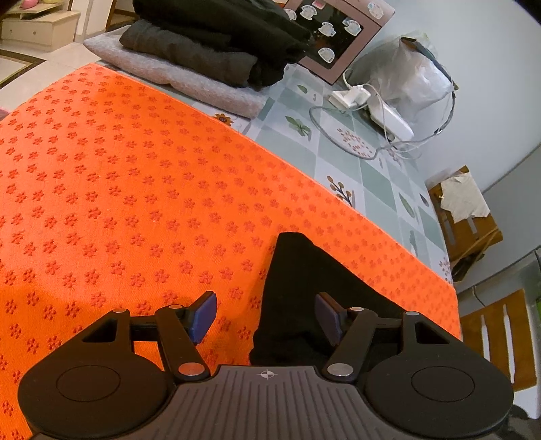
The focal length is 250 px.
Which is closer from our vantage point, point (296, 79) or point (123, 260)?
point (123, 260)

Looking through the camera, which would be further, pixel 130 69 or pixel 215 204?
pixel 130 69

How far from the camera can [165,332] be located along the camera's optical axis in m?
0.077

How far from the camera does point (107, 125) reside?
218 mm

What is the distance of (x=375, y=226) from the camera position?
0.365m

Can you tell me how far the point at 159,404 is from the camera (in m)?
0.046

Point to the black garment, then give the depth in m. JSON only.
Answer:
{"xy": [298, 281], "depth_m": 0.226}

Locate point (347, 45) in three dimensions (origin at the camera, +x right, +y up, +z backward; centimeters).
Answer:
(24.0, 56.7, -57.0)

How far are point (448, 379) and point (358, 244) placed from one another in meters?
0.281

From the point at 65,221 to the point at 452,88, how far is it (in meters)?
0.860

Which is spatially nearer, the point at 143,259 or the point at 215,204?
the point at 143,259

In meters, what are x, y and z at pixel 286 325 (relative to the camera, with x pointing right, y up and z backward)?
(0.016, -0.071, -0.193)

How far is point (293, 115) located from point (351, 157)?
0.443 ft

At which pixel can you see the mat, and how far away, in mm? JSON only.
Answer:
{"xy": [135, 186], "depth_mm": 205}

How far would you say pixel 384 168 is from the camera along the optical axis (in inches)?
20.50

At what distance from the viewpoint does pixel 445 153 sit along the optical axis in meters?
0.960

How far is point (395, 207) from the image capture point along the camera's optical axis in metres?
0.447

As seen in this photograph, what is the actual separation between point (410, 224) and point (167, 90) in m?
0.484

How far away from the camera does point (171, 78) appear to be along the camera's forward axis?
28.2 centimetres
